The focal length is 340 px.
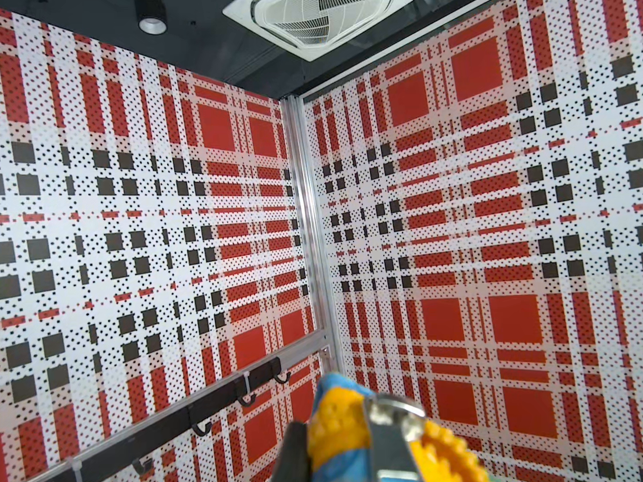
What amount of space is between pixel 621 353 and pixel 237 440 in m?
0.583

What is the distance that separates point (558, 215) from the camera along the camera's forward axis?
49.9 centimetres

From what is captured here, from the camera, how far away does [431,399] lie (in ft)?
2.078

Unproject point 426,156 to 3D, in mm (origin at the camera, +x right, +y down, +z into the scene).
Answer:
(184, -138, 601)

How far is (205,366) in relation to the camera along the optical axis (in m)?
0.521

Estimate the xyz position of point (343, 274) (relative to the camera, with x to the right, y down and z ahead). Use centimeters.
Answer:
(4.7, 6.8, 72.5)

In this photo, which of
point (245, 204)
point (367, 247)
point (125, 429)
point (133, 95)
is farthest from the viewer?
point (367, 247)

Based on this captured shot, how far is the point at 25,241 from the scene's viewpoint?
36.3 cm

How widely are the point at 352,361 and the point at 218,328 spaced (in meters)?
0.319

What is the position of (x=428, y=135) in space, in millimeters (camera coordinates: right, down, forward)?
(185, -170, 594)

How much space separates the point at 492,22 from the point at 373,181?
11.45 inches

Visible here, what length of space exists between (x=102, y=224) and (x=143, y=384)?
205 mm

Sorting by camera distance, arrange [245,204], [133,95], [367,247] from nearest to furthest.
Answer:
[133,95] < [245,204] < [367,247]

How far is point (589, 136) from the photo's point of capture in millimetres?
470

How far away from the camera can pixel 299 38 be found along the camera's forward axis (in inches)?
101.48

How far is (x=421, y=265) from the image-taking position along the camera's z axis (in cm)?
62.5

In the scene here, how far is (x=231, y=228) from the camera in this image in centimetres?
59.1

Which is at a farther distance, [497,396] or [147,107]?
[497,396]

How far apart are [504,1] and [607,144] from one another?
243 mm

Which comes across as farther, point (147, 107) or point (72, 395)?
point (147, 107)

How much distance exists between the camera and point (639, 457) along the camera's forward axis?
0.468 meters

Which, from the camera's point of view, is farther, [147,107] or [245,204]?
[245,204]

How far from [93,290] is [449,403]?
1.948 feet
